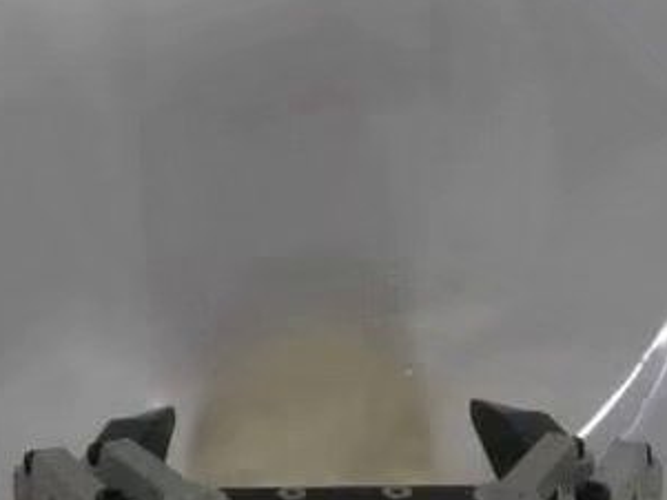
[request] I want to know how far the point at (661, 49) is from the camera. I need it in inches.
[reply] about 10.0 inches
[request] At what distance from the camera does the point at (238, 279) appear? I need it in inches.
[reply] about 9.7 inches
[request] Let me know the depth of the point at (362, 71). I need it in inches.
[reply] about 9.6 inches
